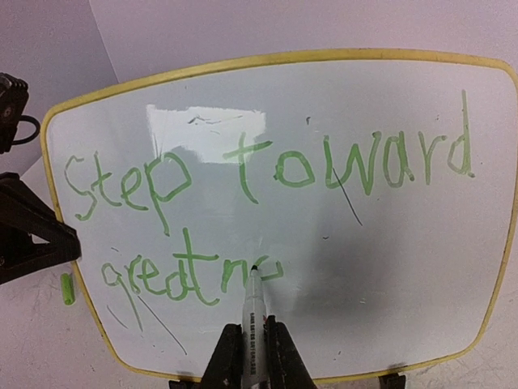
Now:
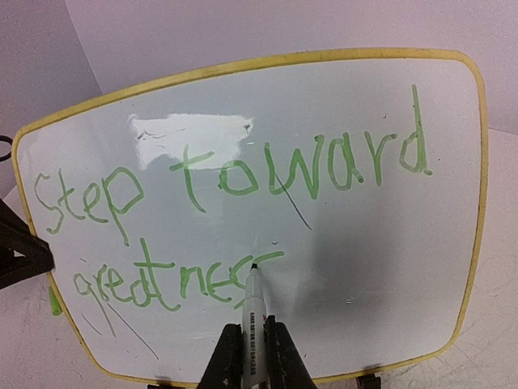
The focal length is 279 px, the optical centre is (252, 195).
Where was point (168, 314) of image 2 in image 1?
[204, 309]
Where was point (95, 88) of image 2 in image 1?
[111, 77]
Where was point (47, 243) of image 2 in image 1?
[74, 230]
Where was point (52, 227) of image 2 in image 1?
[82, 213]
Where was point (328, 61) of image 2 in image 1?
[388, 60]
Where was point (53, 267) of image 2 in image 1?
[80, 255]
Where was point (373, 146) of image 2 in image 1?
[425, 146]
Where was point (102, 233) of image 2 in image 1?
[139, 222]
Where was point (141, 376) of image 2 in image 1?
[162, 371]
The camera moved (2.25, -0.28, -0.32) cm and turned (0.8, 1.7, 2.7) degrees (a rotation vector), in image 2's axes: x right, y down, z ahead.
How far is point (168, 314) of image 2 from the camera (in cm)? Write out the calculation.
Match in image 1: (204, 309)
Lens distortion: too large to triangulate
Depth ≈ 16.1 cm
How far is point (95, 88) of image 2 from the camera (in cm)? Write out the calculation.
Match in image 1: (111, 77)
Lens distortion: too large to triangulate
Depth ≈ 73.0 cm
